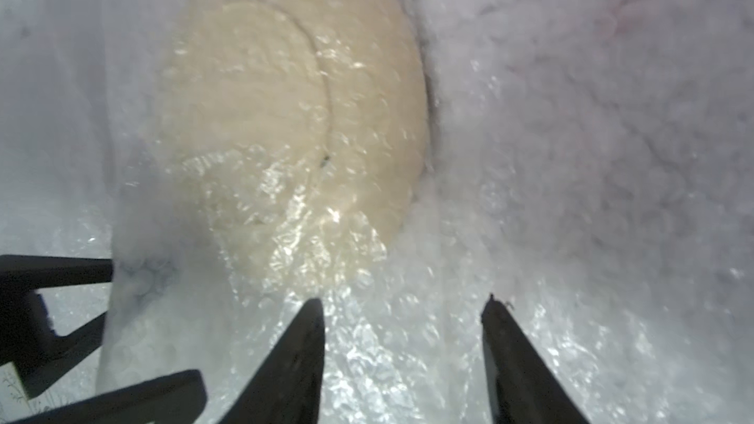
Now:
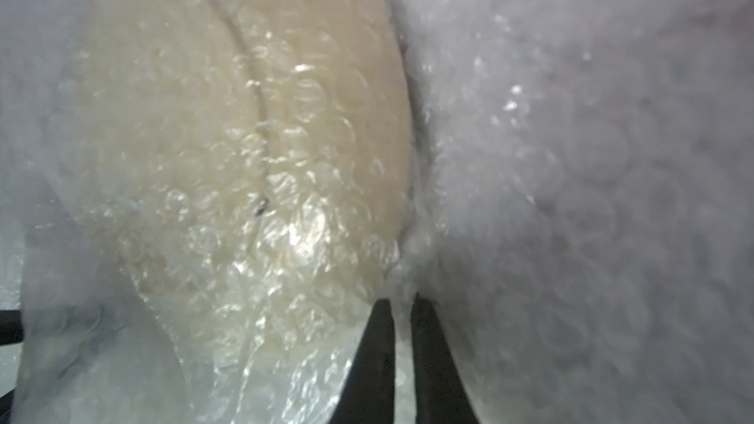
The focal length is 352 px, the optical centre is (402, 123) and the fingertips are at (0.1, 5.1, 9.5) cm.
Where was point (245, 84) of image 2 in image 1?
[316, 74]
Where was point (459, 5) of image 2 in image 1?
[462, 29]
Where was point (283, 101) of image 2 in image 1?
[344, 86]
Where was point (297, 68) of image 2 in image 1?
[355, 65]
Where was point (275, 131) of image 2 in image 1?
[336, 105]
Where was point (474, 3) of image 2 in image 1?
[472, 28]
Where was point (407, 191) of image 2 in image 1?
[421, 152]
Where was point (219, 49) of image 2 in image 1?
[298, 50]
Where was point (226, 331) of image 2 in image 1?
[279, 256]
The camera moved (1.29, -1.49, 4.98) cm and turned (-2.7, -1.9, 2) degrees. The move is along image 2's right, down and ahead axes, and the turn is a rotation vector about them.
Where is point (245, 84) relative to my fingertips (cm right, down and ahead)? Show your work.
Same point in image 1: (316, 74)
Lens distortion: small
Without the rotation = (316, 74) rotated by (2.7, 1.9, -2) degrees = (326, 60)
Disparity in x = 326 − 245 = 81 px
Pixels from centre = 326 − 402 = -76 px
Depth = (focal length × move right − pixels from centre × move ahead) ÷ disparity = (352 × 1.29 − (-76) × 4.98) ÷ 81 = (454.08 − (-378.48)) ÷ 81 = 832.56 ÷ 81 = 10.3 cm
Right of the camera = (x − centre x) × depth ÷ focal length = (245 − 402) × 10.3 ÷ 352 = -4.6 cm
Down from the camera = (y − centre y) × depth ÷ focal length = (84 − 123) × 10.3 ÷ 352 = -1.1 cm
Offset = (right, down, depth) − fingertips = (-4.6, -1.1, 10.3) − (0.1, 5.1, 9.5) = (-4.7, -6.2, 0.8) cm
Between the fingers? no
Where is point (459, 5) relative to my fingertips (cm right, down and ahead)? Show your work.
Same point in image 1: (462, 29)
Lens distortion: small
Without the rotation = (462, 29) rotated by (2.7, 1.9, -2) degrees = (471, 8)
Disparity in x = 471 − 459 = 12 px
Pixels from centre = 471 − 402 = 69 px
Depth = (focal length × move right − pixels from centre × move ahead) ÷ disparity = (352 × 1.29 − 69 × 4.98) ÷ 12 = (454.08 − 343.62) ÷ 12 = 110.46 ÷ 12 = 9.2 cm
Right of the camera ≈ 1.5 cm
Down from the camera ≈ -2.9 cm
Offset = (right, down, depth) − fingertips = (1.5, -2.9, 9.2) − (0.1, 5.1, 9.5) = (1.4, -8.0, -0.3) cm
Between the fingers? no
